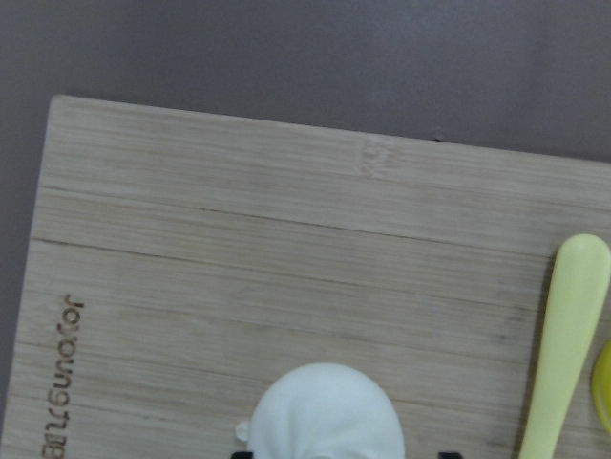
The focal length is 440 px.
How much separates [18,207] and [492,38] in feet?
0.759

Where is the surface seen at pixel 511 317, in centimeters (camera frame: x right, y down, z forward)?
(8.4, 3.7, 18.1)

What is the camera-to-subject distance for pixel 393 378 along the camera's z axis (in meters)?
0.182

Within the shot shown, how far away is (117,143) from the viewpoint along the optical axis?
190mm

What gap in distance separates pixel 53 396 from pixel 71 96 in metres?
0.134

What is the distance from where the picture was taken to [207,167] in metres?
0.188

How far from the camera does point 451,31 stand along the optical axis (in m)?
0.201

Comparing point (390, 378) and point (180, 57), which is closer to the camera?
point (390, 378)

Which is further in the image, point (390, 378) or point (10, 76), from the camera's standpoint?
point (10, 76)

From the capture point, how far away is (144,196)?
0.189 meters

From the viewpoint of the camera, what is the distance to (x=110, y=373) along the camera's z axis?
0.187 metres

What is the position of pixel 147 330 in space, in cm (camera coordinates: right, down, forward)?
(-6.7, 4.3, 18.7)

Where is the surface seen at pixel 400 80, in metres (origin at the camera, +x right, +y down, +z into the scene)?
(0.043, -0.067, 0.201)

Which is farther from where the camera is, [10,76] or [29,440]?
[10,76]

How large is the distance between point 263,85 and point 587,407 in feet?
0.636

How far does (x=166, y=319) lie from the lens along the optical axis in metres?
0.187

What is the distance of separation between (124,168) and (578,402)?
0.692 ft

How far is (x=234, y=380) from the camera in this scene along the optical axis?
0.185 meters

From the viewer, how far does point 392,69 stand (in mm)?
201

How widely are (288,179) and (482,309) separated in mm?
97

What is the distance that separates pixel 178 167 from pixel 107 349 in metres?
0.083
